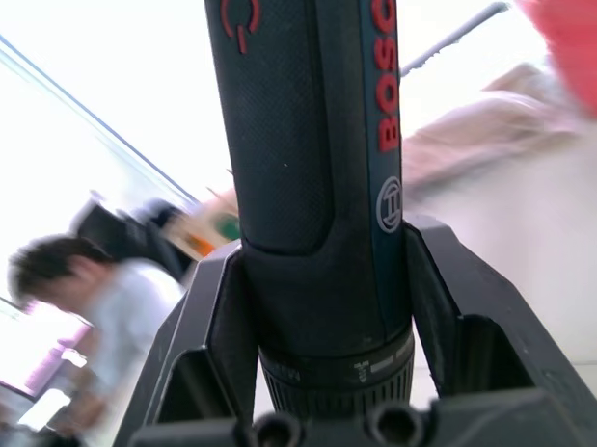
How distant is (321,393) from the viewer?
85 millimetres

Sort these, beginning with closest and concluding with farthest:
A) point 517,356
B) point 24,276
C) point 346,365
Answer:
point 517,356
point 346,365
point 24,276

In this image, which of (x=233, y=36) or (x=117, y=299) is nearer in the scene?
(x=233, y=36)

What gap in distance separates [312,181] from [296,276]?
0.063 ft

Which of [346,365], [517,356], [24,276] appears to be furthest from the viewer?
[24,276]

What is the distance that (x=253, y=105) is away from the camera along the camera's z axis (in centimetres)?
6.5

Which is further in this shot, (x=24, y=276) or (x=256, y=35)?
(x=24, y=276)

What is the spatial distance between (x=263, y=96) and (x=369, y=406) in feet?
0.230

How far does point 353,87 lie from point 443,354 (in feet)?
0.157

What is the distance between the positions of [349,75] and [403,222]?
3.4 centimetres

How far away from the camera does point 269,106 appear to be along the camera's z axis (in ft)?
0.208

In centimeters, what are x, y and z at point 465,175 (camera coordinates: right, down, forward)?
(18.1, -5.2, 40.7)

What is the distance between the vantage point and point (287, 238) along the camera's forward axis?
0.071 metres

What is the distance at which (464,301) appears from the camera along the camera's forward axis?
0.060 m

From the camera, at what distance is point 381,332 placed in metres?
0.079

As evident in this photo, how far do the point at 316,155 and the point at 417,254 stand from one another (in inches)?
1.14

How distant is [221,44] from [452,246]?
5.6 centimetres

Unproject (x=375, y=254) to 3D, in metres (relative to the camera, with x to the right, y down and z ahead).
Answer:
(0.015, 0.006, 0.073)

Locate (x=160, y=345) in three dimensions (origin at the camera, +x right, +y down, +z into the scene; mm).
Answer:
(-23, 21, 64)

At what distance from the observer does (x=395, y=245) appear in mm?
76

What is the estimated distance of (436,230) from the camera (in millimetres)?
76

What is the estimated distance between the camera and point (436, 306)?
2.61 inches
